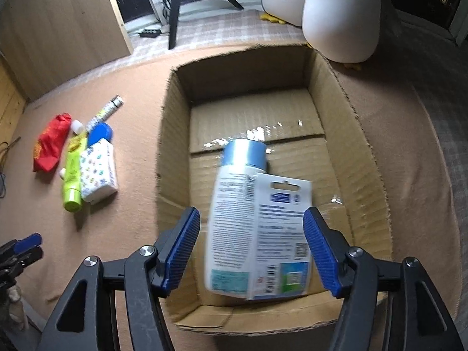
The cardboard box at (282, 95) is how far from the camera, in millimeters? 246mm
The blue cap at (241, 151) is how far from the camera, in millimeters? 191mm
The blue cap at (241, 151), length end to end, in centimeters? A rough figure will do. 4cm
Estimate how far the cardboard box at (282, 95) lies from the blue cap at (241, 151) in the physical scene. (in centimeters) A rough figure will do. 10cm
